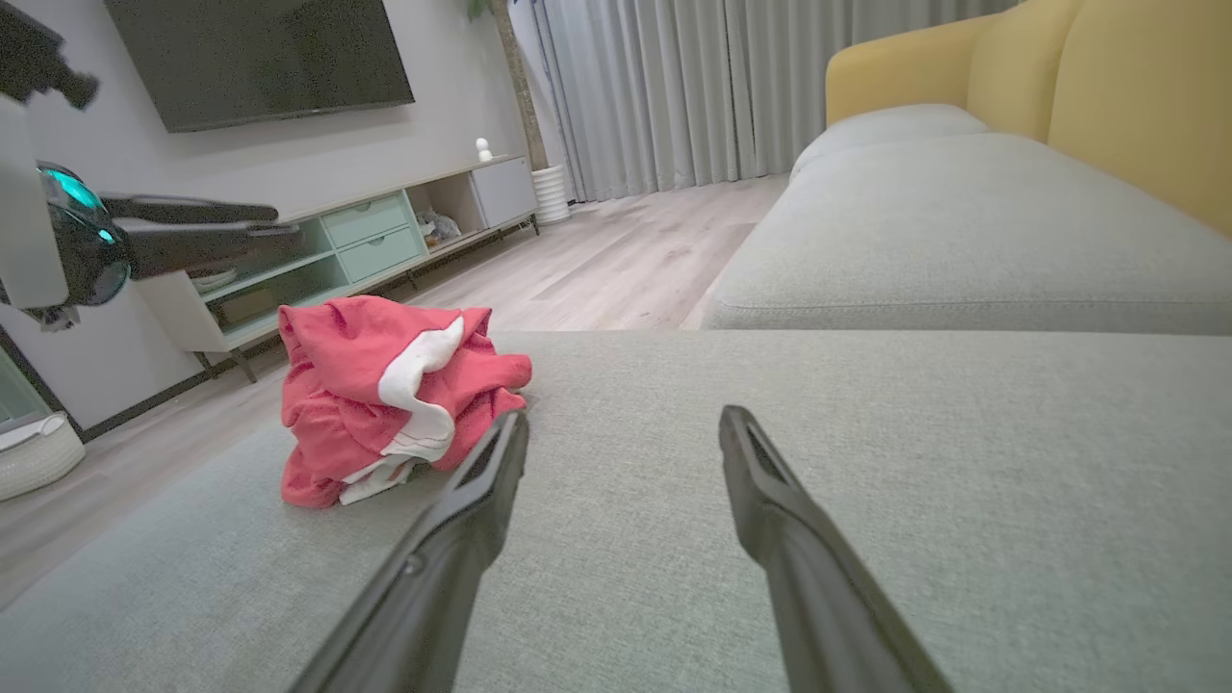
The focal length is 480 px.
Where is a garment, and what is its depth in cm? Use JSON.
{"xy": [385, 396], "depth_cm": 25.3}
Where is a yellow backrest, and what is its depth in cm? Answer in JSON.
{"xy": [1106, 97], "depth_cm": 81.4}
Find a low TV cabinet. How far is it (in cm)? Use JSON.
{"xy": [365, 241], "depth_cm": 208.7}
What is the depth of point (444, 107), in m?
2.77
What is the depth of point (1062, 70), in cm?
103.0
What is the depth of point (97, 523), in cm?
111.7
